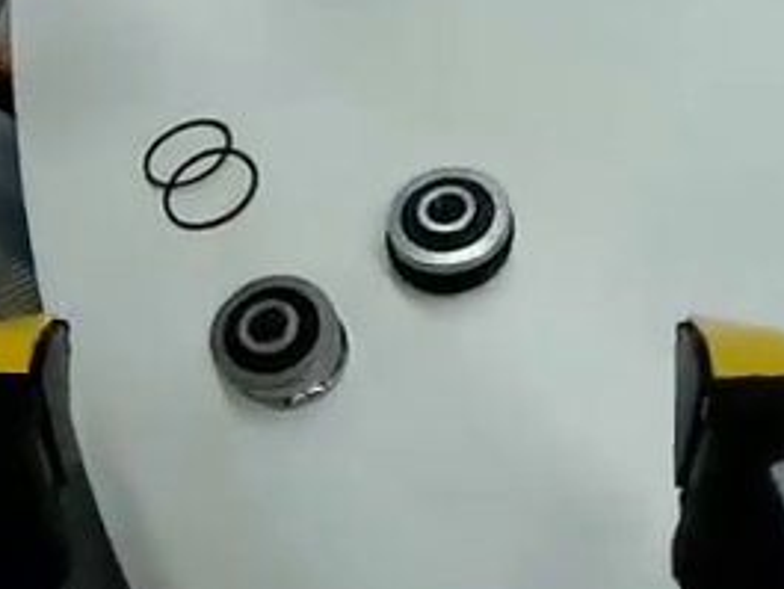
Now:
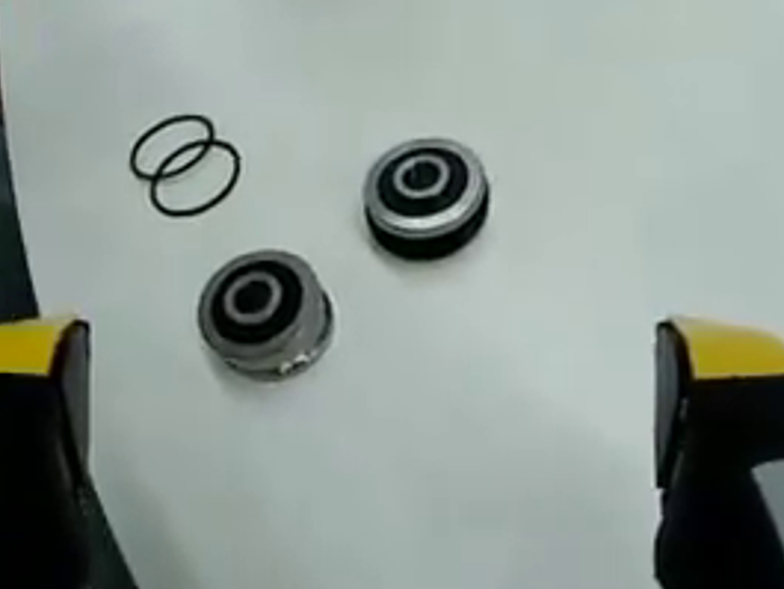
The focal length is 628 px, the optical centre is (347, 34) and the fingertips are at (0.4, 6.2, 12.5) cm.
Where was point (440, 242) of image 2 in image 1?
[462, 277]
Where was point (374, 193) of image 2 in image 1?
[396, 224]
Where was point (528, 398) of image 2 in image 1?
[543, 438]
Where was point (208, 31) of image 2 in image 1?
[227, 28]
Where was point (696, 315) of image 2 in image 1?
[716, 316]
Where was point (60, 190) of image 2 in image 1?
[71, 194]
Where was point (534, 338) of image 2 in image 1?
[552, 379]
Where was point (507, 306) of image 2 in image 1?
[528, 339]
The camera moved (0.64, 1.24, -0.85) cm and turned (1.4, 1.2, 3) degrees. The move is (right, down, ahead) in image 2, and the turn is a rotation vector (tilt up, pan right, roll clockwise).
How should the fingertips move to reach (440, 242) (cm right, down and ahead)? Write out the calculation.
Match in image 1: (462, 277)
Lens distortion: too large to triangulate
Depth ≈ 19.4 cm
Right of the camera ≈ 3.0 cm
Down from the camera ≈ 6.7 cm
Offset = (right, down, depth) − fingertips = (3.0, 6.7, 19.4) − (0.4, 6.2, 12.5) = (2.6, 0.5, 6.9) cm
Is that point where the fingertips would close? no
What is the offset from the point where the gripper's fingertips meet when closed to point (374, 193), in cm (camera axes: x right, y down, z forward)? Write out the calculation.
Match in image 1: (396, 224)
Lens distortion: small
With the camera's turn undone = (396, 224) rotated by (-1.4, -1.2, -3) degrees = (393, 238)
Disparity in y = 238 − 193 = 45 px
Pixels from centre = 238 − 34 = 204 px
Depth = (focal length × move down − pixels from centre × move ahead) / disparity = (628 × 1.24 − 204 × (-0.85)) / 45 = (778.72 − (-173.4)) / 45 = 952.12 / 45 = 21.2 cm
Right of the camera = (x − centre x) × depth / focal length = (374 − 347) × 21.2 / 628 = 0.9 cm
Down from the camera = (y − centre y) × depth / focal length = (193 − 34) × 21.2 / 628 = 5.4 cm
Offset = (right, down, depth) − fingertips = (0.9, 5.4, 21.2) − (0.4, 6.2, 12.5) = (0.5, -0.8, 8.7) cm
Is that point where the fingertips would close? no
